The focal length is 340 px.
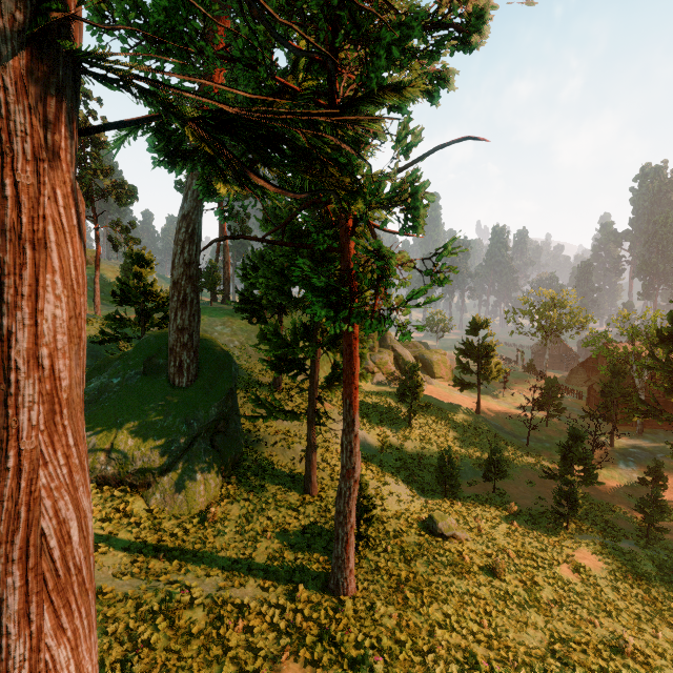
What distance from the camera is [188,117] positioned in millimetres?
5406

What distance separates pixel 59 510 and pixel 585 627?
62.4 feet

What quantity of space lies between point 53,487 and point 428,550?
1653cm

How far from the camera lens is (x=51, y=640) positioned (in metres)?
4.62

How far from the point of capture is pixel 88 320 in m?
27.3

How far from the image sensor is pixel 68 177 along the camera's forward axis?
4578 mm

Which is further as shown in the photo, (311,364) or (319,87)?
(311,364)

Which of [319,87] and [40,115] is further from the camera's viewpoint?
[319,87]

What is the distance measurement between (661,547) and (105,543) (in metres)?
32.2

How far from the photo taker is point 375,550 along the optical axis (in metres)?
15.6

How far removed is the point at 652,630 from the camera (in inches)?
571

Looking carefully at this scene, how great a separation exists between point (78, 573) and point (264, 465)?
1574 centimetres

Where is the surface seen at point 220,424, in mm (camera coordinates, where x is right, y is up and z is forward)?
(-6297, -4758, 18234)

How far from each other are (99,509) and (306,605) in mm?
8927

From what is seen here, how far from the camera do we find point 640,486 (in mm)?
29766

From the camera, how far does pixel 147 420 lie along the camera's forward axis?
1598cm

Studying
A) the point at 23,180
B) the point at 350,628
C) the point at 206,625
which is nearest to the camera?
the point at 23,180

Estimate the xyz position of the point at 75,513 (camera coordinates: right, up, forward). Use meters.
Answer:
(-3.80, -2.58, 4.90)

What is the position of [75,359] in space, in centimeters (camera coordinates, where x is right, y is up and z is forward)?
(-378, -33, 487)

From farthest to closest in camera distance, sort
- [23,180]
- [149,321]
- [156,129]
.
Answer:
[149,321], [156,129], [23,180]

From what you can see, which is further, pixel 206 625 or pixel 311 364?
pixel 311 364

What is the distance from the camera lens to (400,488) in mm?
22297

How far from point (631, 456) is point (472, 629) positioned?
3224 cm
